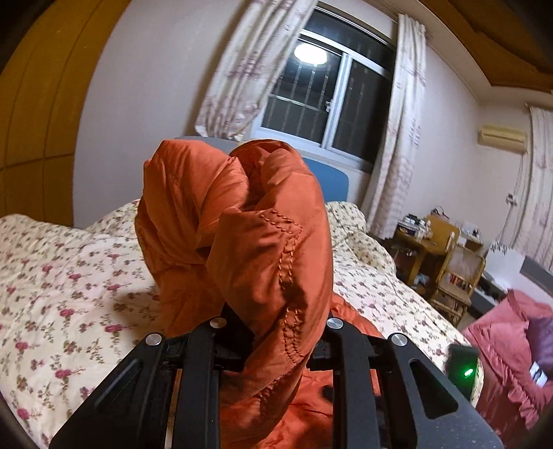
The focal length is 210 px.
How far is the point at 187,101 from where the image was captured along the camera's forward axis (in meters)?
1.167

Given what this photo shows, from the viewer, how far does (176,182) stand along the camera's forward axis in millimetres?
114

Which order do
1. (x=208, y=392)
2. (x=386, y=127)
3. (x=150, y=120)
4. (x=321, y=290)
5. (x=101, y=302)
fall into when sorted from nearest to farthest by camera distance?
(x=208, y=392) → (x=321, y=290) → (x=101, y=302) → (x=150, y=120) → (x=386, y=127)

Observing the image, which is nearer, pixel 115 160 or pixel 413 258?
pixel 115 160

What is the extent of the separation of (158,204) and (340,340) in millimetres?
128

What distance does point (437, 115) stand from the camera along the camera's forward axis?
1528mm

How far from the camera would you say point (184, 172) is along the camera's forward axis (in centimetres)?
11.3

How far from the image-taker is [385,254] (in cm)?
103.1

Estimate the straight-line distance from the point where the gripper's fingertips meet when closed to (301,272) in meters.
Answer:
0.061

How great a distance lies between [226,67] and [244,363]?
4.760 feet

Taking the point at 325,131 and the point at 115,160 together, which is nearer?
the point at 115,160

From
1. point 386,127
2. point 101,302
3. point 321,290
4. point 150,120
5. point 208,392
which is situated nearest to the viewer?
point 208,392

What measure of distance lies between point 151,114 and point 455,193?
10.112 feet

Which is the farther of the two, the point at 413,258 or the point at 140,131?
the point at 413,258

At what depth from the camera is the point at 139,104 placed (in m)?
1.086

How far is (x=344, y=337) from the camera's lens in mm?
74

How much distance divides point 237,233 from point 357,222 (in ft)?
4.315

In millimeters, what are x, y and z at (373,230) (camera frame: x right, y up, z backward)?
(776, 2, -1596)

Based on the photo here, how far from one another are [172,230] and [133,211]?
2.582ft

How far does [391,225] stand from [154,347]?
1.809m

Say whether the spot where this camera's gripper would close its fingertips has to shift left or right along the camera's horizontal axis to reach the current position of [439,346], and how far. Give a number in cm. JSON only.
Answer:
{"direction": "right", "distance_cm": 42.0}

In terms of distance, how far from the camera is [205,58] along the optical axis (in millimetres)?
1064

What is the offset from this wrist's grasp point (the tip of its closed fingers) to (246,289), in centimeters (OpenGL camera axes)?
(-1.0, 1.4, 5.7)

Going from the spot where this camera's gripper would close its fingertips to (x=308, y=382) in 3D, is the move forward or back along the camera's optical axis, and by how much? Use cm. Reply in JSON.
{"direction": "forward", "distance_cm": 7.1}

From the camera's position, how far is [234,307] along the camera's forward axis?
78mm

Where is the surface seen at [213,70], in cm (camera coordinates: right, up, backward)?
(-43.3, 109.6, -111.5)

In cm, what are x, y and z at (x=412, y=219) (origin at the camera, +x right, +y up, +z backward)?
(136.7, 10.9, -182.9)
